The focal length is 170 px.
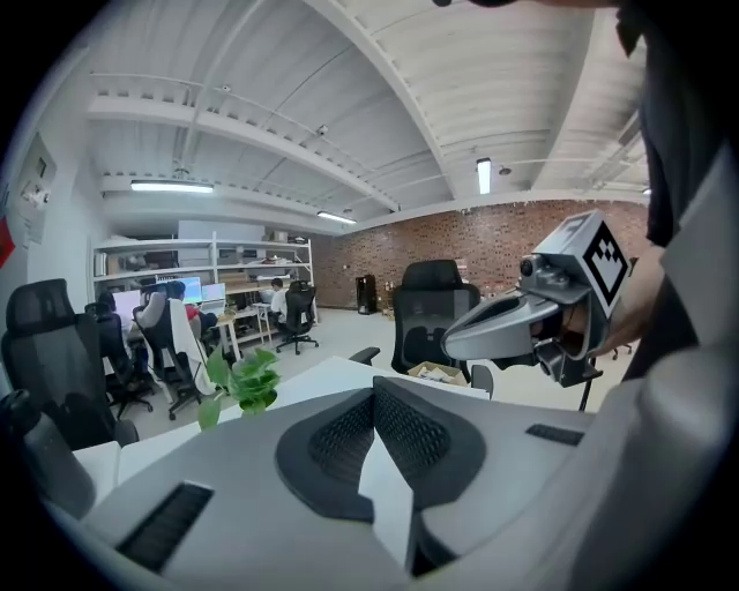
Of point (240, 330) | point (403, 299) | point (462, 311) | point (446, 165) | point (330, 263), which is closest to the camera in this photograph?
point (462, 311)

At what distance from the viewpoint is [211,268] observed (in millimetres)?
2054

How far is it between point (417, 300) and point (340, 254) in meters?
4.628

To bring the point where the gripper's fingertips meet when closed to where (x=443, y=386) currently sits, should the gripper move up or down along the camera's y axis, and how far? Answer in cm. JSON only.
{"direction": "down", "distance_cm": 22.7}

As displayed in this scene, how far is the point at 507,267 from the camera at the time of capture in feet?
10.803

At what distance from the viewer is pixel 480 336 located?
130 mm

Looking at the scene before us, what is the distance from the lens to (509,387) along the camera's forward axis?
4.216 feet

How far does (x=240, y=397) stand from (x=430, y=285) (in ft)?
3.221

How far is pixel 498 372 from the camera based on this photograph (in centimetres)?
158.5

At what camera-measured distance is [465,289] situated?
879 mm

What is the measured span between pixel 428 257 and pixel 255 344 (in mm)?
4086

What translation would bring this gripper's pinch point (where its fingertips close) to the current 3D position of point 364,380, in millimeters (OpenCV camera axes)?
(-32, 237, 426)

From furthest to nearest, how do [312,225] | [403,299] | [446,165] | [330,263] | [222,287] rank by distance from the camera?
[330,263] → [312,225] → [446,165] → [222,287] → [403,299]

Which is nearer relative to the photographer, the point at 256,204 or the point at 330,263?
the point at 256,204

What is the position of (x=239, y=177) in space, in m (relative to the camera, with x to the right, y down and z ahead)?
(-2.128, -1.857, 2.100)

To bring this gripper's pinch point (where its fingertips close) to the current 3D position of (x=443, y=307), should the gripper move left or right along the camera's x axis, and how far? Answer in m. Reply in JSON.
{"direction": "right", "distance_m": 0.402}

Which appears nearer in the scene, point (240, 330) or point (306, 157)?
point (306, 157)

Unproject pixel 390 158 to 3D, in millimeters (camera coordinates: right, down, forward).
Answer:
(299, -2090, 2325)

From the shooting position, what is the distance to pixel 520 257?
10.311 ft

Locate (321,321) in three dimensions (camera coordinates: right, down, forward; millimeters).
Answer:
(-1230, 721, 4148)

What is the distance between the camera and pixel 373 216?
494.4 centimetres

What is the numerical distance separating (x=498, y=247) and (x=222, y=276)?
532.7 centimetres

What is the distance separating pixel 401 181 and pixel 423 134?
5.199 feet

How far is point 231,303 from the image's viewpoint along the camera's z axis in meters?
2.567

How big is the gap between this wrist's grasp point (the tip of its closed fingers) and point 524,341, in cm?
11.7

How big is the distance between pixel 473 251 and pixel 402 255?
1.745 m

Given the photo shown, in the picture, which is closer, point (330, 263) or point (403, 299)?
point (403, 299)
